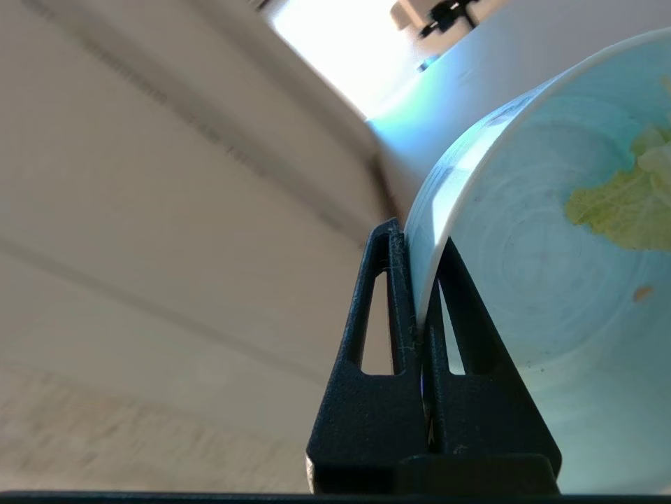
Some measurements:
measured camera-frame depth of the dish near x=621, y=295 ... 7 in.
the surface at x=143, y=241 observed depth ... 10 in.
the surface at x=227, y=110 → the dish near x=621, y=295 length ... 14 in.
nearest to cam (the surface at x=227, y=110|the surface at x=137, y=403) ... The surface at x=137, y=403.
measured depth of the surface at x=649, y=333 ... 7 in.
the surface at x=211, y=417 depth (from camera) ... 9 in.
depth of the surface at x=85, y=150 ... 11 in.
